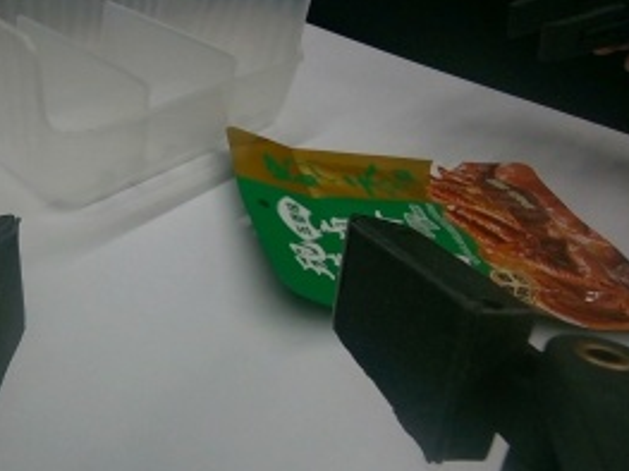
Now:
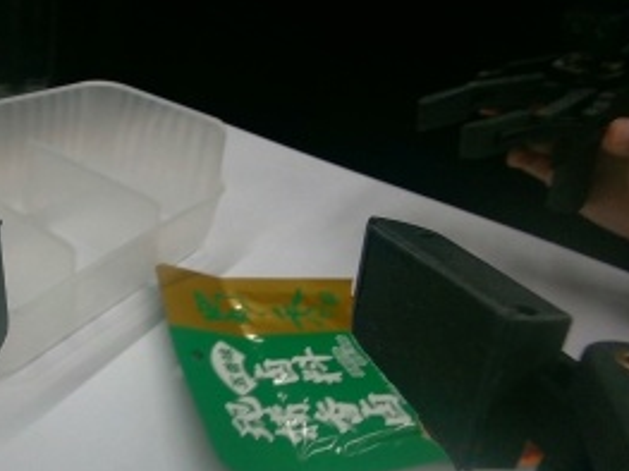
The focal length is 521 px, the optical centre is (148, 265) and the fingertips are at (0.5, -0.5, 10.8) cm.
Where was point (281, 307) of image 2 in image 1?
[352, 176]
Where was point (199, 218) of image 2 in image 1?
[275, 85]
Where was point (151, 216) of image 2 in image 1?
[227, 70]
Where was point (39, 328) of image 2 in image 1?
[109, 162]
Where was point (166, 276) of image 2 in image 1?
[236, 137]
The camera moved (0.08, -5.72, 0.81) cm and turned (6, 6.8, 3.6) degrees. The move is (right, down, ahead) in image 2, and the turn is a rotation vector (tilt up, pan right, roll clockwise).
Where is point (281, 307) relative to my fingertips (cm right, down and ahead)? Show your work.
Same point in image 1: (352, 176)
Lens distortion: small
With the camera's turn undone = (352, 176) rotated by (-6, -6.8, -3.6) degrees = (277, 224)
Shift in y = 224 − 307 = -83 px
Pixels from centre = 224 − 265 = -41 px
Depth = (focal length × move down − pixels from centre × move ahead) ÷ shift = (521 × (-5.72) − (-41) × 0.81) ÷ (-83) = (-2980.12 − (-33.21)) ÷ (-83) = -2946.91 ÷ (-83) = 35.5 cm
Right of the camera = (x − centre x) × depth ÷ focal length = (281 − 148) × 35.5 ÷ 521 = 9.1 cm
Down from the camera = (y − centre y) × depth ÷ focal length = (307 − 265) × 35.5 ÷ 521 = 2.9 cm
Offset = (right, down, depth) − fingertips = (9.1, 2.9, 35.5) − (0.5, -0.5, 10.8) = (8.6, 3.4, 24.7) cm
Between the fingers? no
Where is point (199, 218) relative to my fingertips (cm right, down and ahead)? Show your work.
Same point in image 1: (275, 85)
Lens distortion: small
With the camera's turn undone = (275, 85) rotated by (-6, -6.8, -3.6) degrees = (199, 142)
Shift in y = 142 − 218 = -76 px
Pixels from centre = 142 − 265 = -123 px
Depth = (focal length × move down − pixels from centre × move ahead) ÷ shift = (521 × (-5.72) − (-123) × 0.81) ÷ (-76) = (-2980.12 − (-99.63)) ÷ (-76) = -2880.49 ÷ (-76) = 37.9 cm
Right of the camera = (x − centre x) × depth ÷ focal length = (199 − 148) × 37.9 ÷ 521 = 3.7 cm
Down from the camera = (y − centre y) × depth ÷ focal length = (218 − 265) × 37.9 ÷ 521 = -3.4 cm
Offset = (right, down, depth) − fingertips = (3.7, -3.4, 37.9) − (0.5, -0.5, 10.8) = (3.2, -2.9, 27.1) cm
Between the fingers? no
